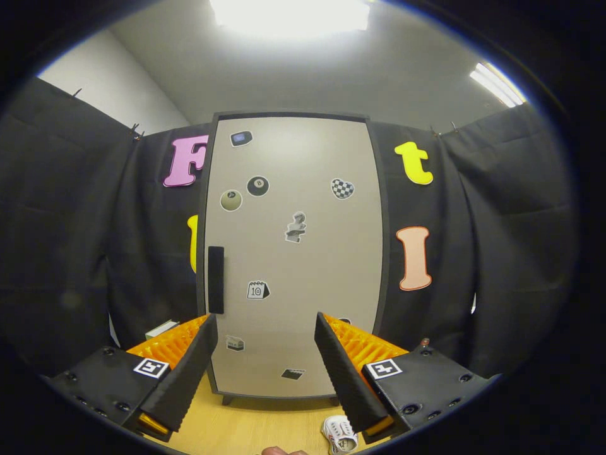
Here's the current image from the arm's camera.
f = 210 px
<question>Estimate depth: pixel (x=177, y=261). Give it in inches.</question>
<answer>28.8 inches</answer>
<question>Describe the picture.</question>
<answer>A two-fingered gripper with orange pads faces a pale cabinet door covered in stickers, with black curtains and colourful letters on both sides and a white shoe on the floor.</answer>
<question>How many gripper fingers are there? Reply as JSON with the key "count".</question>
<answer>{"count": 2}</answer>
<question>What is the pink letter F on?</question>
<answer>The pink letter F is on the black curtain.</answer>
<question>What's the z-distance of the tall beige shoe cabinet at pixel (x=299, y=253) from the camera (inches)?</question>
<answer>14.7 inches</answer>
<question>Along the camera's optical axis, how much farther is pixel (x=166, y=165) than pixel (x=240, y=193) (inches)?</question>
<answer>16.6 inches</answer>
